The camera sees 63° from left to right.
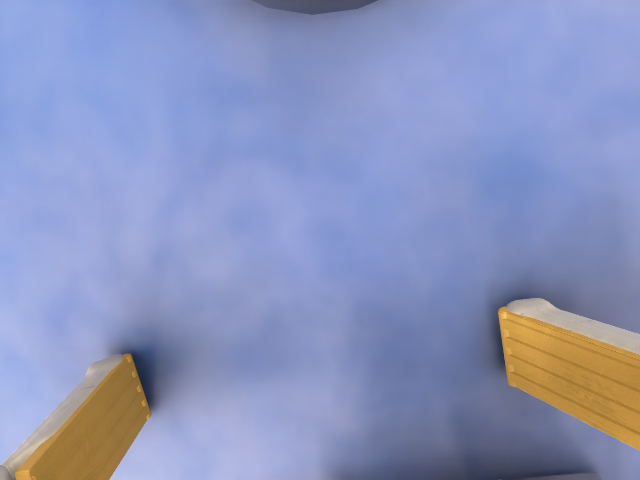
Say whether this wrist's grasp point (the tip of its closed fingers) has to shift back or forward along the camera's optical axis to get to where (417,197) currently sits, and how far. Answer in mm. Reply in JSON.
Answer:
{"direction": "back", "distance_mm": 19}

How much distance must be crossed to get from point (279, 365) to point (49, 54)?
12.0cm

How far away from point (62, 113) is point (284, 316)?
0.094 meters

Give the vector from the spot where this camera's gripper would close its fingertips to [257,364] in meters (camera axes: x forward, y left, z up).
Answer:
(0.002, 0.026, -0.004)

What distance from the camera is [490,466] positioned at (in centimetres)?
16.5

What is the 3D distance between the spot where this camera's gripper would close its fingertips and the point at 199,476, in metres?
0.069

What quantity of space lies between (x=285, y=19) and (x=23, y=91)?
0.086 m

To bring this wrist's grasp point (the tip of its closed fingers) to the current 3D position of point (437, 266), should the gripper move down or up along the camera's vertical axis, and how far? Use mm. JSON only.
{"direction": "up", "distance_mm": 29}

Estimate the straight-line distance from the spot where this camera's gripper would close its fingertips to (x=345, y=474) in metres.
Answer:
0.043

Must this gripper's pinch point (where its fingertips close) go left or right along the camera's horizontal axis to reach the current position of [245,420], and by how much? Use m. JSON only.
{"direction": "left", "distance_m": 0.031}

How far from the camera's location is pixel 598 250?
0.145 meters

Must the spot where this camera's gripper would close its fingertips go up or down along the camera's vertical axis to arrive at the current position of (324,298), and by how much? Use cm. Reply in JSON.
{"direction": "up", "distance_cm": 1.8}

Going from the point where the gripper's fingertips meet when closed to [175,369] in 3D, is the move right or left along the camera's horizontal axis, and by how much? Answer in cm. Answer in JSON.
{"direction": "left", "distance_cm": 5.5}

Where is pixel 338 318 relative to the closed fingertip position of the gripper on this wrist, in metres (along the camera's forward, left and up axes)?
(-0.007, 0.000, 0.012)

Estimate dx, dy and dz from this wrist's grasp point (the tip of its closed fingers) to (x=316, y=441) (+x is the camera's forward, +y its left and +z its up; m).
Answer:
(0.005, 0.007, -0.031)

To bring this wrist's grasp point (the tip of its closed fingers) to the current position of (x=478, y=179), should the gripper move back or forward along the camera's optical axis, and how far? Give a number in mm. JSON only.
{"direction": "back", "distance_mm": 23}

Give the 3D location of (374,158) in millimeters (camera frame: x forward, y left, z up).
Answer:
(149, -16, 23)

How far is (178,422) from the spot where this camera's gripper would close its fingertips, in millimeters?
62

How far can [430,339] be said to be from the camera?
0.159 m

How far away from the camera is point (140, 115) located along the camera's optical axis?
0.157 m
